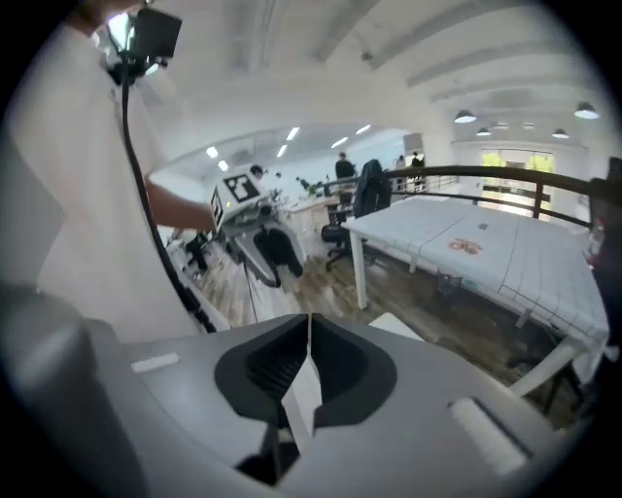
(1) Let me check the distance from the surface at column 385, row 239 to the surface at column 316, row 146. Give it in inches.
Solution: Straight line: 169.3 inches.
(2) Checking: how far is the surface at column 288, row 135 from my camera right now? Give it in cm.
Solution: Maybe 355.1 centimetres.
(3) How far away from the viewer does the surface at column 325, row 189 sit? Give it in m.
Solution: Approximately 2.838 metres.
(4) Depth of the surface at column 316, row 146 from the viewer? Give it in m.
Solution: Approximately 3.843 metres.
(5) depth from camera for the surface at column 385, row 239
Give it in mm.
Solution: I'd say 637 millimetres.
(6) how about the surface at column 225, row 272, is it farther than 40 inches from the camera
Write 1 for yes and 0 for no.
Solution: 1
